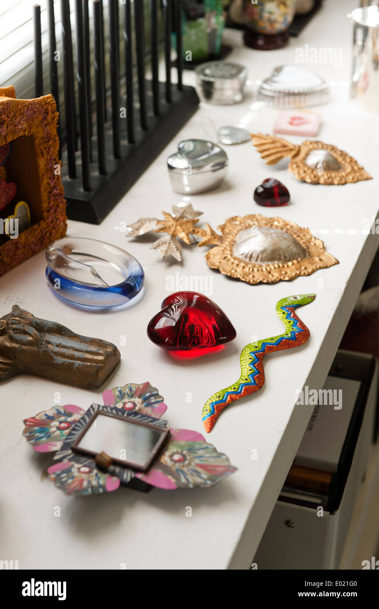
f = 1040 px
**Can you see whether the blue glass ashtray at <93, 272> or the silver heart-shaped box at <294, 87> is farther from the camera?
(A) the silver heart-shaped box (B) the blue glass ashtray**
A

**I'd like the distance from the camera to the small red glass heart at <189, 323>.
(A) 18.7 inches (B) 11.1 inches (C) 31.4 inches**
C

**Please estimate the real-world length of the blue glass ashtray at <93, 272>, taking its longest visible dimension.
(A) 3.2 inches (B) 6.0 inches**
A

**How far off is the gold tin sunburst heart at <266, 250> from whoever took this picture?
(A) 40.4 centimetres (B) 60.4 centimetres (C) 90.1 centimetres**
C

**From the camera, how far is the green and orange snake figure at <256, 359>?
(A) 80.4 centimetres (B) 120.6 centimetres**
A

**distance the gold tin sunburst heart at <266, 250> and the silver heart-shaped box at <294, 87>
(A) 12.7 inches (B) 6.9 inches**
A

